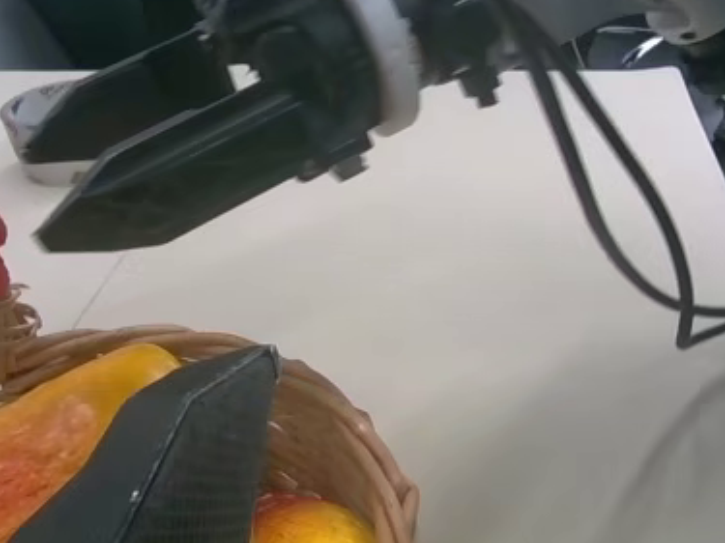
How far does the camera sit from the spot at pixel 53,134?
Roughly 24.6 centimetres
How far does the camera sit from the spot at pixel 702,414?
Roughly 33.5 centimetres
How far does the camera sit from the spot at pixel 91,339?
Roughly 27.9 centimetres
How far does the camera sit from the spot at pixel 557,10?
Roughly 25.1 centimetres
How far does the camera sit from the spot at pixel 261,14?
Roughly 20.4 centimetres
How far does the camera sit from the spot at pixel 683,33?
Roughly 26.3 centimetres
